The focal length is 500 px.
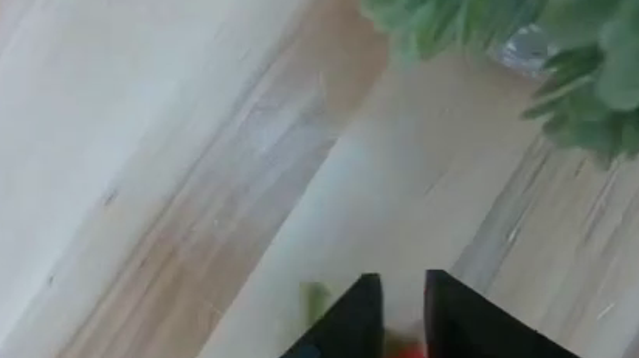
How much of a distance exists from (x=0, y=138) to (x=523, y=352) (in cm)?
13.7

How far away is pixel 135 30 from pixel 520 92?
0.104 metres

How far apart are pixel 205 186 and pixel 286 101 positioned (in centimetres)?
3.1

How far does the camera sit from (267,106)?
136 millimetres

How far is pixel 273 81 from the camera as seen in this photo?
0.136 metres

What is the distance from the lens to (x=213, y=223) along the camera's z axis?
0.135 metres

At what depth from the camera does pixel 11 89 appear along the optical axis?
13.9 cm

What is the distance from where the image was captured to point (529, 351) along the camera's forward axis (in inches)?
2.59

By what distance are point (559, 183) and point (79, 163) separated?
12.8cm

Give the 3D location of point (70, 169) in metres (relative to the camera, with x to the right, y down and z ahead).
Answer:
(-0.065, -0.002, 0.137)

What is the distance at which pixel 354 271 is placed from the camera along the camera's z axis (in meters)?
0.132

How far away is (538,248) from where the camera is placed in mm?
131

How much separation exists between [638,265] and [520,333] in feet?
0.264

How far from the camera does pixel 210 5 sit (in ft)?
0.454

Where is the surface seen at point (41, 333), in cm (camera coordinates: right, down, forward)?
(-7.3, 4.1, 13.4)

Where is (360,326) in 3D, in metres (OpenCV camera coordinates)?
(0.006, 0.023, 0.076)

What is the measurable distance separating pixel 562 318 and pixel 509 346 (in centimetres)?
7.4

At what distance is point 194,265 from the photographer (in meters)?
0.134
